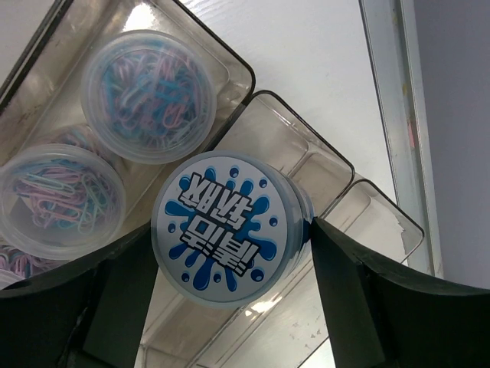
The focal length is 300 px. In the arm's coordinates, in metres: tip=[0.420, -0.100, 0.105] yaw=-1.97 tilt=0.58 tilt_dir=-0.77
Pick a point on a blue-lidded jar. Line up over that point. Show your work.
Blue-lidded jar: pixel (232, 220)
Where the gripper would land: (235, 225)
Offset right in the picture: about -0.006 m
Offset up in the picture: about 0.015 m
Picture right, in the arm's axes = (cos(yaw), sin(yaw)) = (cos(-1.97), sin(-1.97)) = (-0.389, -0.921)
Picture up, in the arm's axes = (-sin(yaw), cos(yaw)) = (0.921, -0.389)
Move = offset right * picture right + offset up * picture up = -0.006 * (-0.389, -0.921) + 0.015 * (0.921, -0.389) = (0.016, 0.000) m
New position = tip + move = (0.420, -0.100) + (0.016, 0.000) = (0.436, -0.100) m
Distance to move = sqrt(0.016^2 + 0.000^2) = 0.016 m
Lined up to begin with (within 0.02 m)? 0.016 < 0.02, so yes
